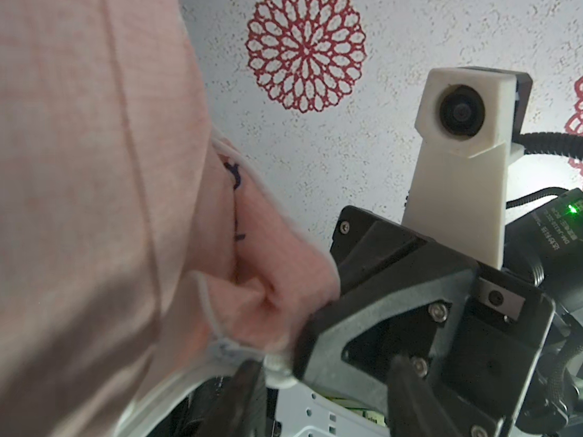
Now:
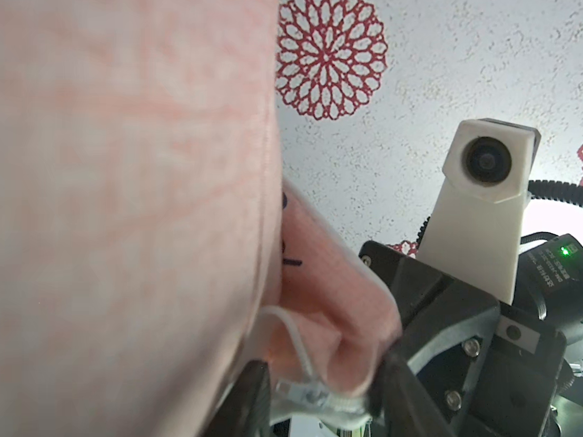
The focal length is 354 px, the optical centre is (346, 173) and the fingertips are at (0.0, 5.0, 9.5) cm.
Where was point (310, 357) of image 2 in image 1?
[217, 316]
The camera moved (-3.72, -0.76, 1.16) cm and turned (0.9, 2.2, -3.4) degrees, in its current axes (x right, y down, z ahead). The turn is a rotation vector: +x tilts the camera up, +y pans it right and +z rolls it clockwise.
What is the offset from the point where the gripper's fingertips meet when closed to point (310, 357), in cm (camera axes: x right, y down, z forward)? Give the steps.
Match in image 1: (217, 316)
Lens distortion: small
With the camera's turn undone = (217, 316) rotated by (-0.9, -2.2, 3.4) degrees = (192, 316)
Shift in x = 192 - 310 = -118 px
Pixels from centre = 192 - 346 = -154 px
Depth = (focal length * move right - pixels from centre * move ahead) / shift = (354 * (-3.72) - (-154) * 1.16) / (-118) = (-1316.88 - (-178.64)) / (-118) = -1138.24 / (-118) = 9.6 cm
Right of the camera: about -1.0 cm
Down from the camera: about 4.7 cm
Offset = (right, down, depth) - fingertips = (-1.0, 4.7, 9.6) - (0.0, 5.0, 9.5) = (-1.0, -0.3, 0.1) cm
Between the fingers? yes
